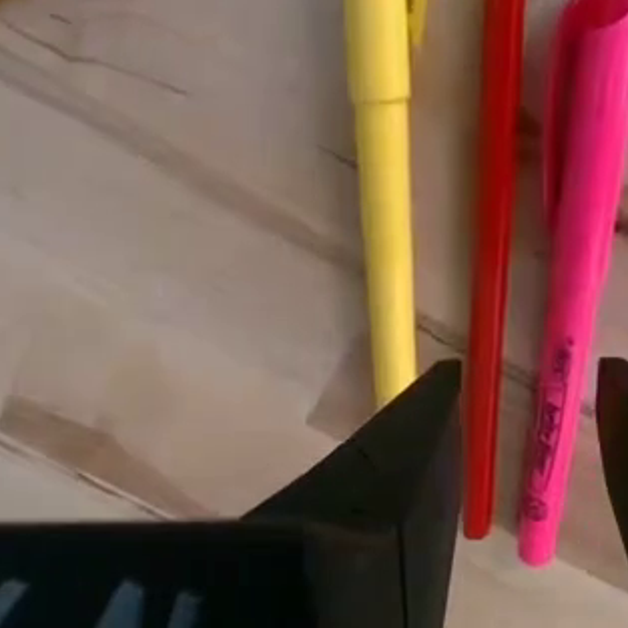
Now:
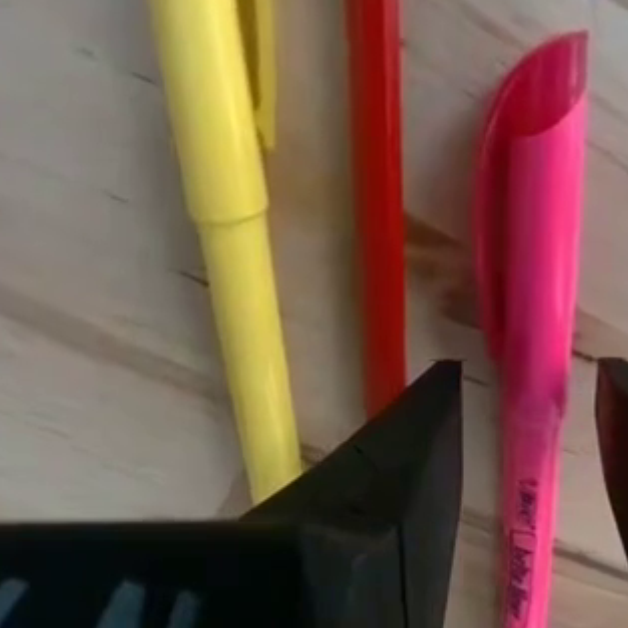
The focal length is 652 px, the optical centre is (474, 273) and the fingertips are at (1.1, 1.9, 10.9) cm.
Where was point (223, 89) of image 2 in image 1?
out of view
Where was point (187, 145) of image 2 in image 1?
[353, 33]
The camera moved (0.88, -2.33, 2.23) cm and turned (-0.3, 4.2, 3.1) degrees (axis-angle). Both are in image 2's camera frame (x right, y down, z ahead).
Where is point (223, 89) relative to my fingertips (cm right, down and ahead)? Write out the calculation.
Same point in image 1: out of view, so can't triangulate
Estimated depth ≈ 8.9 cm
Right of the camera = (x - centre x) × depth / focal length = (223 - 474) × 8.9 / 652 = -3.4 cm
Down from the camera = (y - centre y) × depth / focal length = (89 - 273) × 8.9 / 652 = -2.5 cm
From the fingertips = (right, down, depth) - fingertips = (-3.4, -2.5, 8.9) - (1.1, 1.9, 10.9) = (-4.5, -4.4, -2.0) cm
Would the fingertips close on that exact spot? no
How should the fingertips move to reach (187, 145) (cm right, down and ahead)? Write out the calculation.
Same point in image 1: (353, 33)
Lens distortion: small
Without the rotation = (353, 33) rotated by (0.3, -4.2, -3.1) degrees = (289, 33)
Shift in y = 33 - 145 = -112 px
Pixels from centre = 33 - 273 = -240 px
Depth = (focal length × move down - pixels from centre × move ahead) / shift = (652 × (-2.33) - (-240) × 2.23) / (-112) = (-1519.16 - (-535.2)) / (-112) = -983.96 / (-112) = 8.8 cm
Right of the camera = (x - centre x) × depth / focal length = (187 - 474) × 8.8 / 652 = -3.9 cm
Down from the camera = (y - centre y) × depth / focal length = (145 - 273) × 8.8 / 652 = -1.7 cm
From the fingertips = (right, down, depth) - fingertips = (-3.9, -1.7, 8.8) - (1.1, 1.9, 10.9) = (-5.0, -3.6, -2.1) cm
Would the fingertips close on that exact spot? no
